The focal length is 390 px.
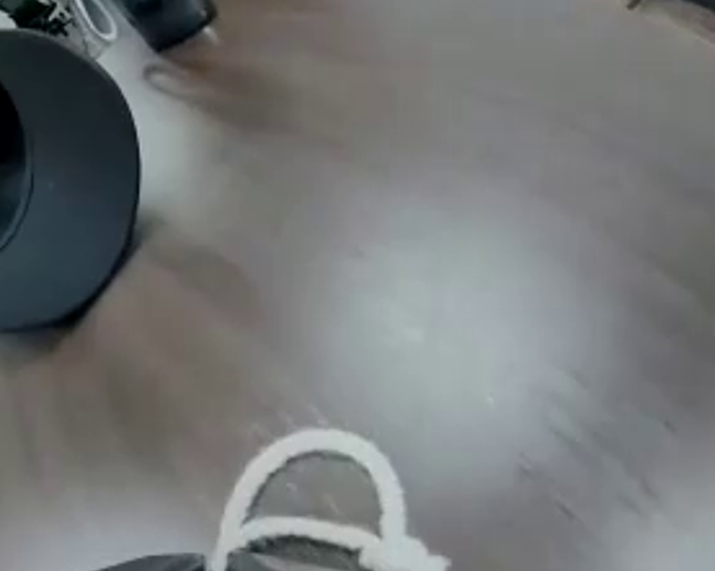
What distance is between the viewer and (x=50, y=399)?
0.132 metres

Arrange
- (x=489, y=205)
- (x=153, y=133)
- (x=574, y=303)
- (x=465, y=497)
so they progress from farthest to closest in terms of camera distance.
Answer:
(x=153, y=133)
(x=489, y=205)
(x=574, y=303)
(x=465, y=497)

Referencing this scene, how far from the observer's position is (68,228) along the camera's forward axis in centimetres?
15.3

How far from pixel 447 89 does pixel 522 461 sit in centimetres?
15.5

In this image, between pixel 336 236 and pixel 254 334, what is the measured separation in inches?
1.87

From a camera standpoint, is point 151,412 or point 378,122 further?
point 378,122

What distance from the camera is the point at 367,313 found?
0.421 ft

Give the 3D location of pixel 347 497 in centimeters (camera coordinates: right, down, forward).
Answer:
(0.0, 5.7, 9.7)

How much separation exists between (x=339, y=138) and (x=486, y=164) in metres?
0.063

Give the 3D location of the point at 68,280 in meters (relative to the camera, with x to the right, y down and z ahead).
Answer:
(-0.133, -0.007, 0.150)

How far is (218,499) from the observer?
10.2 centimetres

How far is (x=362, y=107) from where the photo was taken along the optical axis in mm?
185

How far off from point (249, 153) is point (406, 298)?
11.1 centimetres

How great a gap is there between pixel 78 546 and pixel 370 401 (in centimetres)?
12.0

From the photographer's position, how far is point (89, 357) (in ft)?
0.460

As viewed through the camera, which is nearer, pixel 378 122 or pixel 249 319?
pixel 249 319

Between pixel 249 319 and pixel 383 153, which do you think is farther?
pixel 383 153

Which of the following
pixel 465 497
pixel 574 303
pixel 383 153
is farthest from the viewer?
pixel 383 153

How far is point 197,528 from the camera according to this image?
3.83 inches

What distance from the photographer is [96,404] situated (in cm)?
12.7

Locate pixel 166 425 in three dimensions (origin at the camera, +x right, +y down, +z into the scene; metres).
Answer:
(-0.065, 0.049, 0.118)

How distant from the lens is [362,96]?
189 mm

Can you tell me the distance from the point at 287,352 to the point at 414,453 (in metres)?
0.051
